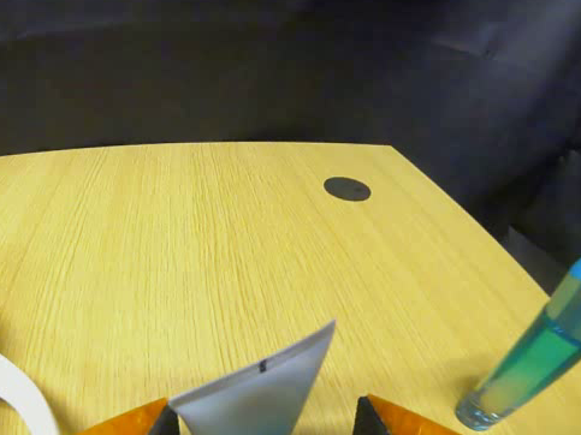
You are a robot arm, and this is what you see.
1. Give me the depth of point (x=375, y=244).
Point (x=375, y=244) sits about 0.33m away.
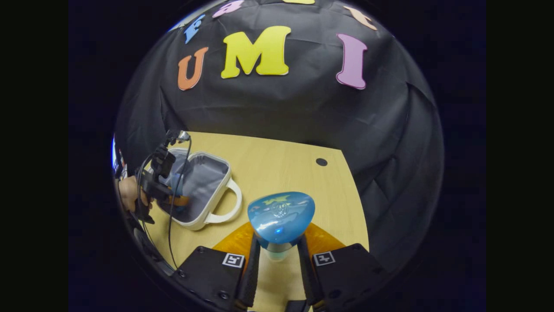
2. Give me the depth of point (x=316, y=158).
Point (x=316, y=158) sits about 0.65m away.
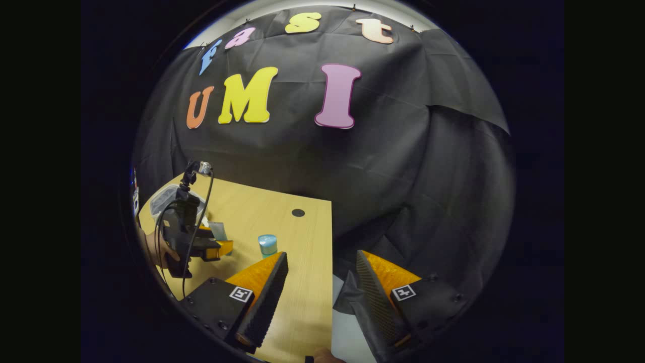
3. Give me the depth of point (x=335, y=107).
Point (x=335, y=107) sits about 0.60m away.
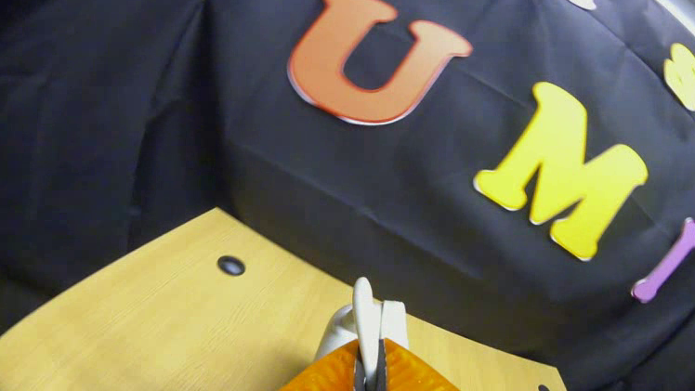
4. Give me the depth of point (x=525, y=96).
Point (x=525, y=96) sits about 0.43m away.
